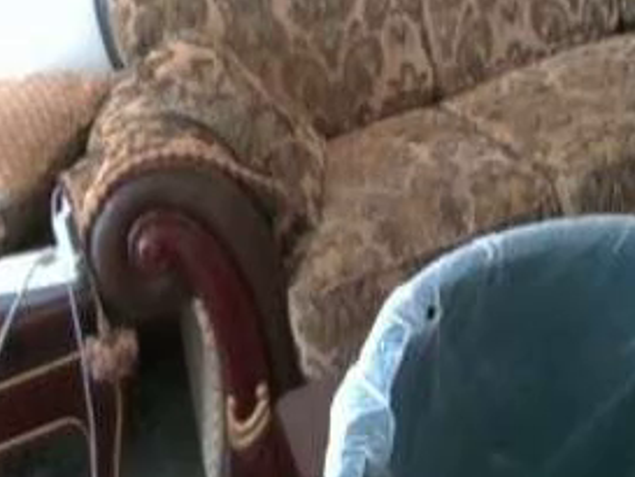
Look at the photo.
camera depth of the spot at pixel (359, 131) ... 1.87 m
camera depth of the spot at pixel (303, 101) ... 1.86 m
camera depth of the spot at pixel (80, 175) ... 1.43 m
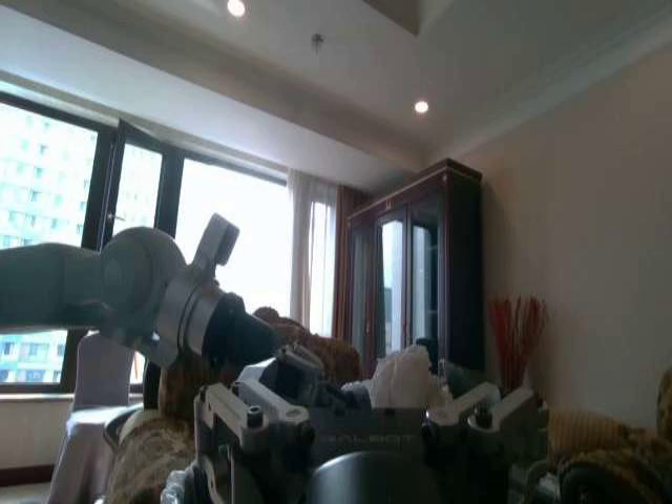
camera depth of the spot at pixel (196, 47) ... 2.60 m
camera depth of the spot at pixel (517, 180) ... 2.68 m
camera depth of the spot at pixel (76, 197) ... 3.19 m
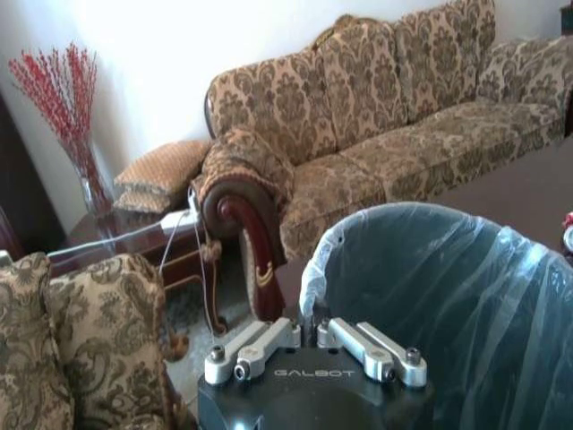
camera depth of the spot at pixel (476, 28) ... 1.99 m
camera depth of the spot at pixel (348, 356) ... 0.19 m
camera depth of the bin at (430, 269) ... 0.32 m
